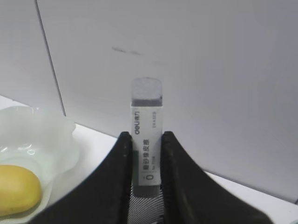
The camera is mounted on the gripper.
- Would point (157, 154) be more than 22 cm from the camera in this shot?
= no
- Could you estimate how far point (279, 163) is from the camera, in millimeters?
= 279
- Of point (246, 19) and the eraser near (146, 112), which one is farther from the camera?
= point (246, 19)
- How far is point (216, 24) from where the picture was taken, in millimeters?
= 216
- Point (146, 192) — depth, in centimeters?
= 12.1
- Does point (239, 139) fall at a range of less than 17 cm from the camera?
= no
